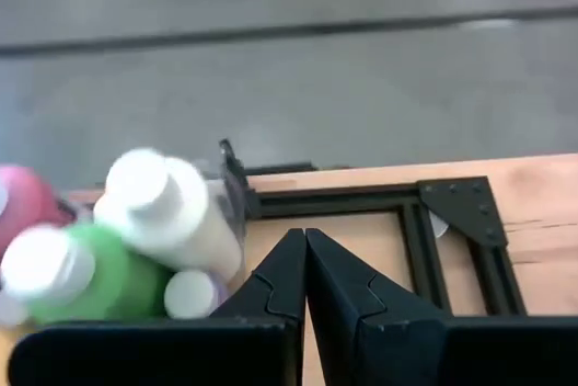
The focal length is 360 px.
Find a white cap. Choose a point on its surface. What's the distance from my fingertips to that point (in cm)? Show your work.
Where the fingertips would meet: at (311, 246), depth ≈ 10.9 cm
White cap: at (46, 269), depth ≈ 13.8 cm
Forward = object depth - fingertip depth = 13.8 - 10.9 = 2.9 cm
Right of the fingertips ≈ -10.1 cm
Down from the fingertips ≈ 1.4 cm
Straight-line distance = √(forward² + right² + down²) = √(2.9² + (-10.1)² + 1.4²) = 10.6 cm
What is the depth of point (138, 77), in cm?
145.9
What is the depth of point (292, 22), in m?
1.547
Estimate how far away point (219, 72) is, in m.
1.450
